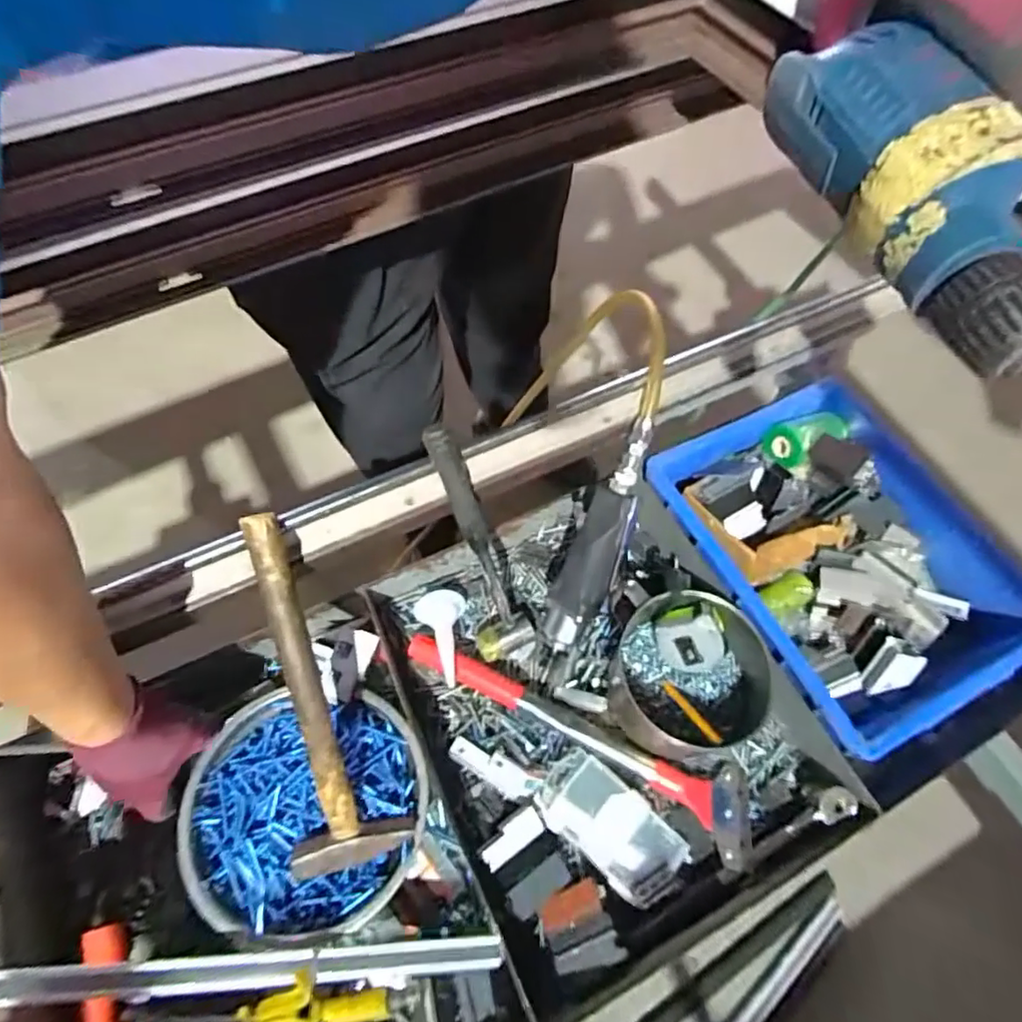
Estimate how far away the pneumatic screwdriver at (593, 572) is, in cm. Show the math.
Edges: (653, 426), (540, 683)
Real size across the line of sight ≈ 27.8 cm
Apparent size = √((653 - 540)² + (683 - 426)²) = 281 px
Focal length ≈ 600 px
Distance = focal length · real size / apparent size = 600 · 27.8 / 281 = 59.4 cm
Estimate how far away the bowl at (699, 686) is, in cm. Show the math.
Edges: (685, 590), (685, 762)
Real size across the line of sight ≈ 17.1 cm
Apparent size = 762 - 590 = 172 px
Distance = focal length · real size / apparent size = 600 · 17.1 / 172 = 59.7 cm
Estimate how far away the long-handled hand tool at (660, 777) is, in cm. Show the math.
Edges: (410, 637), (751, 859)
Real size across the line of sight ≈ 40.3 cm
Apparent size = √((751 - 410)² + (859 - 637)²) = 407 px
Distance = focal length · real size / apparent size = 600 · 40.3 / 407 = 59.4 cm
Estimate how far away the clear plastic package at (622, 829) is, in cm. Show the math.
Edges: (550, 769), (675, 886)
Real size across the line of sight ≈ 16.1 cm
Apparent size = √((675 - 550)² + (886 - 769)²) = 171 px
Distance = focal length · real size / apparent size = 600 · 16.1 / 171 = 56.5 cm
